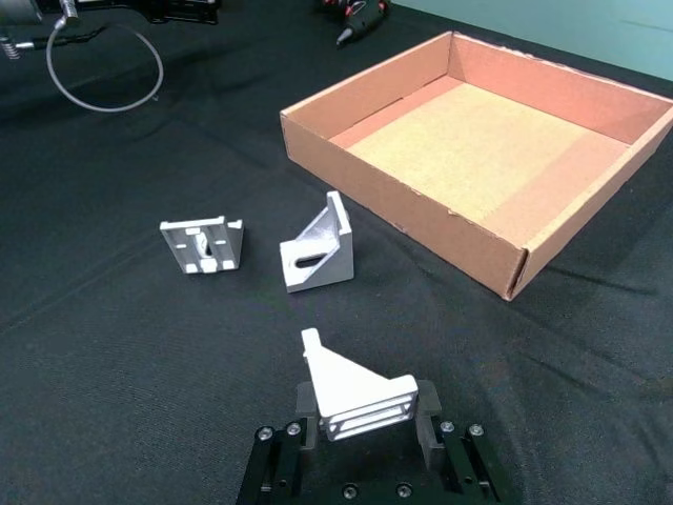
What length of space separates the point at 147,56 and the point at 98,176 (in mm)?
228

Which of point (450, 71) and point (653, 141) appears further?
point (450, 71)

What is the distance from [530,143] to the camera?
1.060ft

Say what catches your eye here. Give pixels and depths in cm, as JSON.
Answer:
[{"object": "box", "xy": [400, 205], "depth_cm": 25.1}, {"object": "bench", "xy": [127, 348], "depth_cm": 22.0}]

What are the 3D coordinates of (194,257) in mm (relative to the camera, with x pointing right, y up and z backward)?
(-82, -2, -239)

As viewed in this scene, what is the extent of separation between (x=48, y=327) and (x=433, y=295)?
21.8 cm

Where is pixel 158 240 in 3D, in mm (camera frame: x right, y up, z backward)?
(-118, 9, -274)

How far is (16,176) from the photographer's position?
1.091 feet

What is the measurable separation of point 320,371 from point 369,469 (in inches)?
2.31

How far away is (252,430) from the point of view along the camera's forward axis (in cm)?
18.8

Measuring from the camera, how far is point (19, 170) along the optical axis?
0.338 meters

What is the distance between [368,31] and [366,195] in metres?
0.320

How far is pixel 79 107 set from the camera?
404mm

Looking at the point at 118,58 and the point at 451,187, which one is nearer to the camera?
the point at 451,187

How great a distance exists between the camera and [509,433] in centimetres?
18.1

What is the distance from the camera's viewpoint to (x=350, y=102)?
33.8 cm

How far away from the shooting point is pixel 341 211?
22.1 centimetres

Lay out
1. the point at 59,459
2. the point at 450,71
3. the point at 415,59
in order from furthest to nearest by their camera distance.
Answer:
the point at 450,71, the point at 415,59, the point at 59,459
